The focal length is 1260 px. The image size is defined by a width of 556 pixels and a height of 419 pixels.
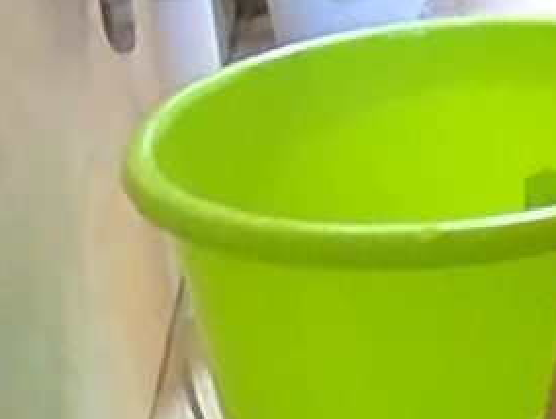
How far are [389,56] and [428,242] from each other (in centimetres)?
25.2

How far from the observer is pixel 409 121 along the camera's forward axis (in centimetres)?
71.5

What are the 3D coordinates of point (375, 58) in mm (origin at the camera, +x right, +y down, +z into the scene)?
(56, -87, 724)

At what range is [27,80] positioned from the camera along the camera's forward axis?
2.566 feet

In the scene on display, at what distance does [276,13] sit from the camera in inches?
54.73

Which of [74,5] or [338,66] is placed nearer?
[338,66]

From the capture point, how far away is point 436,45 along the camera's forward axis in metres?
0.73

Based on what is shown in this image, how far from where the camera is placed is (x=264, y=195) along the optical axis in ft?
2.23

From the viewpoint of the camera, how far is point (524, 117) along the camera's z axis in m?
0.74

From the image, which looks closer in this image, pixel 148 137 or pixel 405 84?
pixel 148 137

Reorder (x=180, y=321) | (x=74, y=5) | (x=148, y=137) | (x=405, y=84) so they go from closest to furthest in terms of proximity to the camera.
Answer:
(x=148, y=137) < (x=405, y=84) < (x=74, y=5) < (x=180, y=321)

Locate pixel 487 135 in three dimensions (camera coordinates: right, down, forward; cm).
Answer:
(12.3, -4.3, 73.7)

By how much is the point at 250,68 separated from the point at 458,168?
0.14 meters

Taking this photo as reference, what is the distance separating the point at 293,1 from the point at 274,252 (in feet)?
2.94

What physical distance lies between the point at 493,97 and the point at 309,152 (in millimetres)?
121

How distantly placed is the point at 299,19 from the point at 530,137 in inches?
25.52

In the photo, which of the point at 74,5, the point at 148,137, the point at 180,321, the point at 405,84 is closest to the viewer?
the point at 148,137

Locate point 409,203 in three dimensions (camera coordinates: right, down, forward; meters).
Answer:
(0.075, -0.003, 0.721)

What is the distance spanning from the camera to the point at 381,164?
2.333 ft

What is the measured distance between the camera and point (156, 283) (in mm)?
1072

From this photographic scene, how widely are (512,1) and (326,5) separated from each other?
958 mm

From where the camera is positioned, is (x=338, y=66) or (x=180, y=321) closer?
(x=338, y=66)

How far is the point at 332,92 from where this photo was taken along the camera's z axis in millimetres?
707
